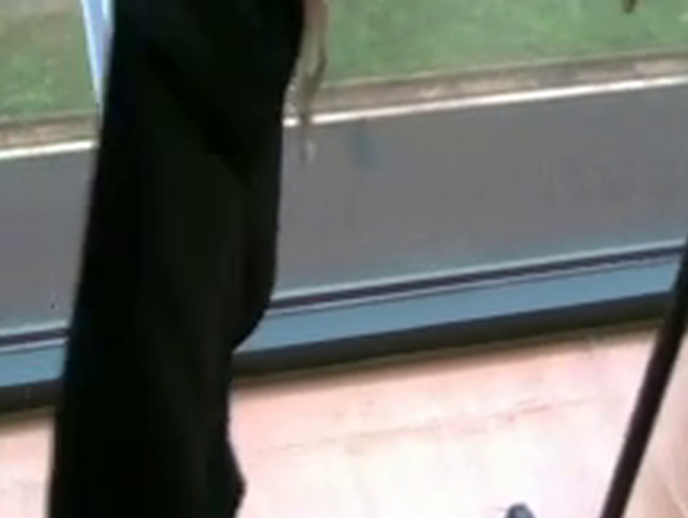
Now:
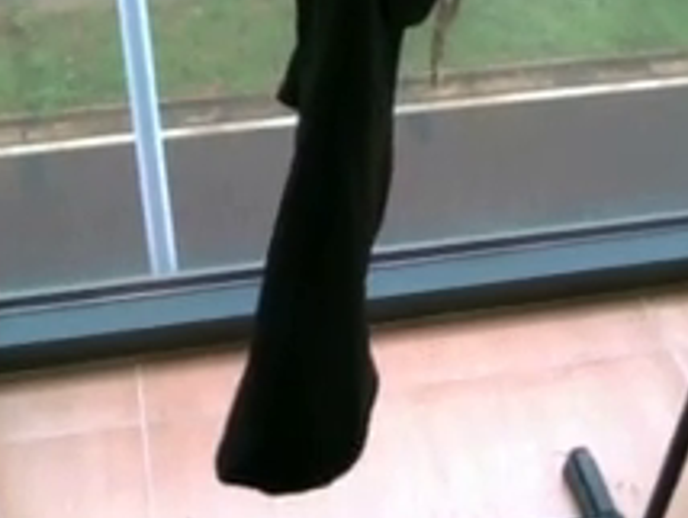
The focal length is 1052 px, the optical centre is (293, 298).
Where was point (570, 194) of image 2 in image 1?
[518, 228]
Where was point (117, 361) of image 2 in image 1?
[39, 412]
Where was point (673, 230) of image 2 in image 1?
[626, 263]
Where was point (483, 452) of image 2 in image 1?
[419, 507]
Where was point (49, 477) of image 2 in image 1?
out of view
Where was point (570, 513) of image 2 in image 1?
out of view
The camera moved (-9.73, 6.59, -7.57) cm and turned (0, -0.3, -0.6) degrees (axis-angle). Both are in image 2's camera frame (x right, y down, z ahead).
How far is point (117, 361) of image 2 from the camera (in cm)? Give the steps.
In image 1: (39, 412)
Lens distortion: small
Without the rotation = (39, 412) rotated by (0, 0.3, 0.6) degrees = (44, 409)
Shift in x = 44 - 117 = -73 px
Pixels from centre = 44 - 293 = -249 px
Depth = (focal length * move right - pixels from centre * move ahead) / shift = (1052 * (-9.73) - (-249) * (-7.57)) / (-73) = (-10235.96 - 1884.93) / (-73) = -12120.89 / (-73) = 166.0 cm
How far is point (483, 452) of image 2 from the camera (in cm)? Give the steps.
In image 1: (419, 507)
Lens distortion: small
Without the rotation = (419, 507) rotated by (0, 0.3, 0.6) degrees = (422, 508)
Shift in x = 422 - 483 = -61 px
Pixels from centre = 422 - 293 = 129 px
Depth = (focal length * move right - pixels from centre * move ahead) / shift = (1052 * (-9.73) - 129 * (-7.57)) / (-61) = (-10235.96 - (-976.53)) / (-61) = -9259.43 / (-61) = 151.8 cm
